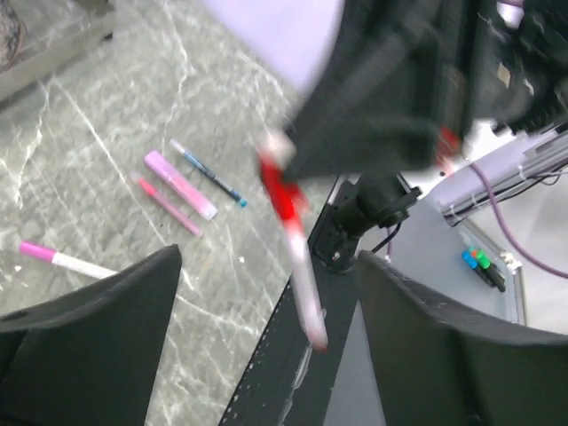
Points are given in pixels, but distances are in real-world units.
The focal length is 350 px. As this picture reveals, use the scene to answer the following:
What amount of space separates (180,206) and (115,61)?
0.26m

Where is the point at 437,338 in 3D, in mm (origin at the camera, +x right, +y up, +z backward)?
(31, -25, -70)

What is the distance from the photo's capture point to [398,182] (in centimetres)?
50.6

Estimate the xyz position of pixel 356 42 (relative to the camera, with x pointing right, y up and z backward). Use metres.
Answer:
(0.035, 0.081, -0.162)

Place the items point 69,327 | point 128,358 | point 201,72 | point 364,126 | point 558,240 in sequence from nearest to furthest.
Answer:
point 69,327 → point 128,358 → point 364,126 → point 201,72 → point 558,240

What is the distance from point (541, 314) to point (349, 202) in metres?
0.90

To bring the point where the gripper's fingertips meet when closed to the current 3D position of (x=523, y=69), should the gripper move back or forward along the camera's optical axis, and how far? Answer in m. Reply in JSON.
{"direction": "forward", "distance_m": 0.056}

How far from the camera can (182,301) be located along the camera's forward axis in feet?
1.32

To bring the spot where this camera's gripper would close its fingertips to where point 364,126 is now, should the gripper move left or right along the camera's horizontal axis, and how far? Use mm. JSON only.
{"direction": "right", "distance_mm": 42}

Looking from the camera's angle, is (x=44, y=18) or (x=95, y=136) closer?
(x=95, y=136)

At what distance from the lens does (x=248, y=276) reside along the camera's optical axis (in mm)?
465

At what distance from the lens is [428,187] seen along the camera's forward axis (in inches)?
19.31

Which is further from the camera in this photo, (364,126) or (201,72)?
(201,72)

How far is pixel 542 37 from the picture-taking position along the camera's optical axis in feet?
0.63

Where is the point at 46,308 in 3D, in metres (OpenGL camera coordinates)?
(-0.055, -0.022, -0.081)

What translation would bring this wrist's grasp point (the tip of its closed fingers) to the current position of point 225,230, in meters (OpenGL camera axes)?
(-0.073, -0.003, -0.331)

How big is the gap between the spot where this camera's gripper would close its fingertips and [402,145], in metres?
0.08

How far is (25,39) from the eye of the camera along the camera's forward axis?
435mm

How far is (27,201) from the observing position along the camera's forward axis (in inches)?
14.36

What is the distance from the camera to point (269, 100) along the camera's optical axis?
2.209ft

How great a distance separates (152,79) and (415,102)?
487 mm

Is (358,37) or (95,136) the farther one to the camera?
(95,136)

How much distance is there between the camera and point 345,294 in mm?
537

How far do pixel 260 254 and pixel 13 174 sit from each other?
0.994 feet

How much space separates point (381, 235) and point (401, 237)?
0.210 feet

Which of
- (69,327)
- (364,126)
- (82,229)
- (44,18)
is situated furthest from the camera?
(44,18)

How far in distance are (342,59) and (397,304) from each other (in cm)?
11.7
